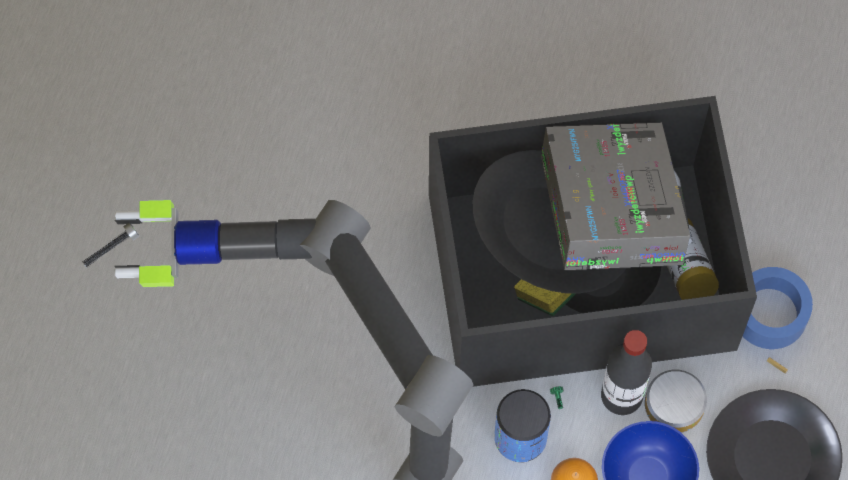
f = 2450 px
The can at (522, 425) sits 3.33m from the camera.
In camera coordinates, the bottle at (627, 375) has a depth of 3.31m.
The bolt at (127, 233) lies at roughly 3.14m from the camera.
